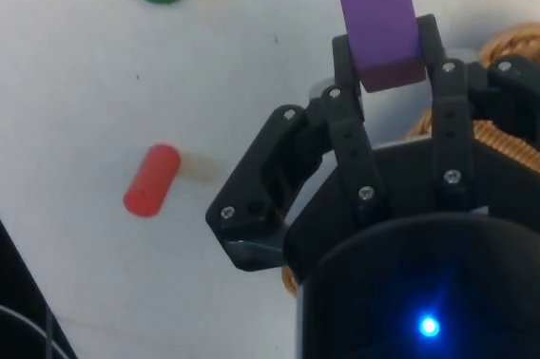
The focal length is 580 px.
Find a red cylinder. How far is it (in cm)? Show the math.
Position in the image: (144, 197)
Edge pixels: (136, 172), (168, 188)
Size in pixels = √((168 - 136)² + (188 - 172)²) = 36 px
True size ≈ 2.8 cm
Depth = focal length × true size / size in pixels = 580 × 2.8 / 36 = 45.1 cm
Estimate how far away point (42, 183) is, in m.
0.523
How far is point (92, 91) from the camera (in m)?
0.462
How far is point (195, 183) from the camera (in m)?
0.511
